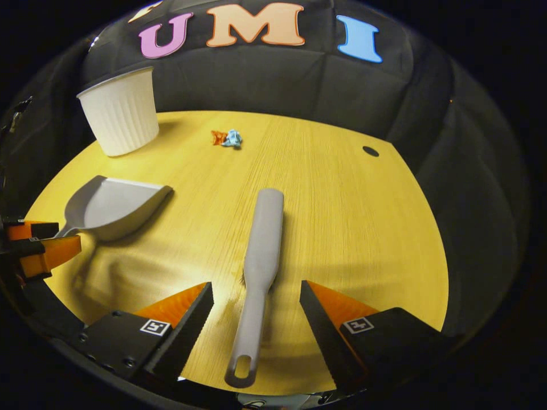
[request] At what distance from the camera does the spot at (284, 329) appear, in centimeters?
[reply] 15.6 centimeters
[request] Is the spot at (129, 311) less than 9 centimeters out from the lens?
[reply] No
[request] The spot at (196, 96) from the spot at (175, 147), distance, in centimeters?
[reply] 32.4 centimeters
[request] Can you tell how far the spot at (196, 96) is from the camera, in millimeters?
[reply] 505 millimeters
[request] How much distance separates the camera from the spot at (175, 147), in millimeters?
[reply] 365 millimeters
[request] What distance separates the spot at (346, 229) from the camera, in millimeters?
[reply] 259 millimeters
